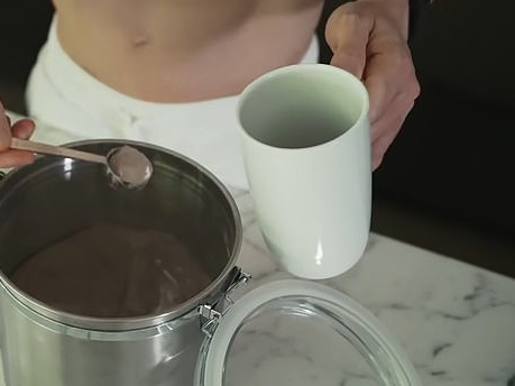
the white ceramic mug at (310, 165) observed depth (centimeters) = 87.3
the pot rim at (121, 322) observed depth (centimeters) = 87.7
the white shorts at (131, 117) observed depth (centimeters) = 129.8
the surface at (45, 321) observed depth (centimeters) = 89.6
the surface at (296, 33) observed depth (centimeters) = 131.9
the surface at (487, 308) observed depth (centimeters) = 109.8
